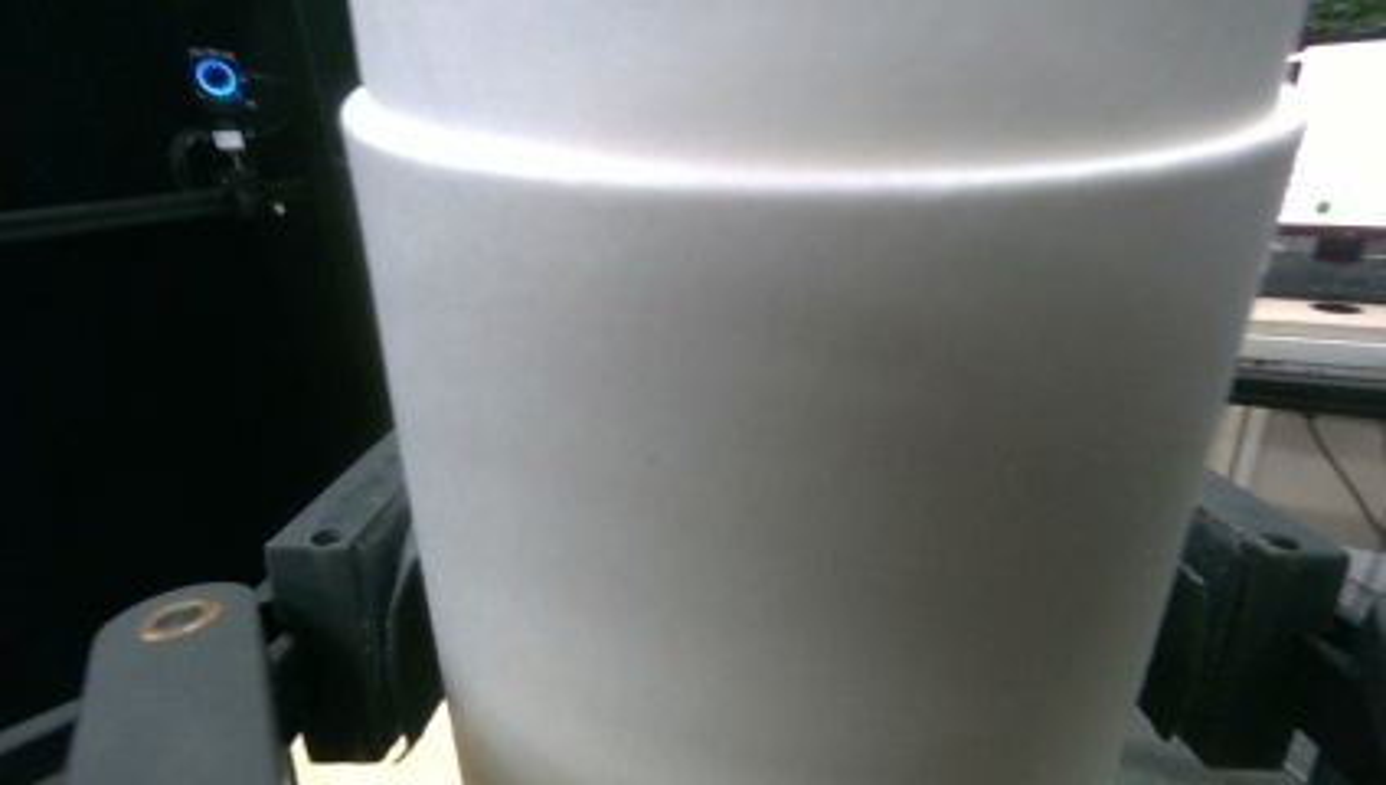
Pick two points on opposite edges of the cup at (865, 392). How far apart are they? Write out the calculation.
True size: about 6.3 cm
Endpoints: (390, 392), (1224, 392)
Size in the image = 1224 - 390 = 834 px
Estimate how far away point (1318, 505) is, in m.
1.290
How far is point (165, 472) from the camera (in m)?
1.106
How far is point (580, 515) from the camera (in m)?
0.049
